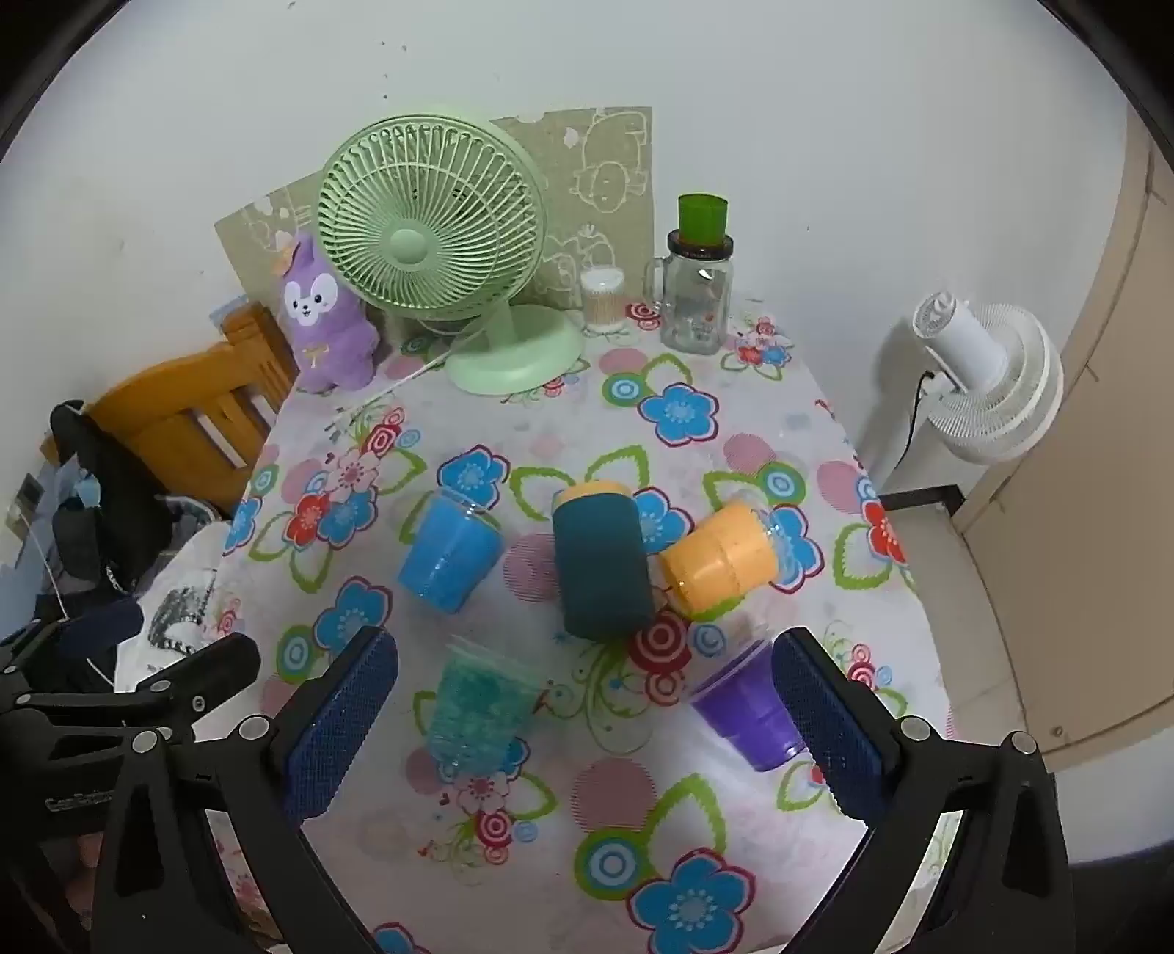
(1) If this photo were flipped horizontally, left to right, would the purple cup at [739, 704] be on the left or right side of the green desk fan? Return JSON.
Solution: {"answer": "left"}
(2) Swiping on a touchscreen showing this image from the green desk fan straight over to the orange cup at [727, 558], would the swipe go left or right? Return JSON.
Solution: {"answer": "right"}
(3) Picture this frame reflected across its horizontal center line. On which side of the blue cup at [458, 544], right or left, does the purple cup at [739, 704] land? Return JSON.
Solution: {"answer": "right"}
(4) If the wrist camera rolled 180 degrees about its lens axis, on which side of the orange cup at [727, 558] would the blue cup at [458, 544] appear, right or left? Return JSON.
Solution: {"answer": "right"}
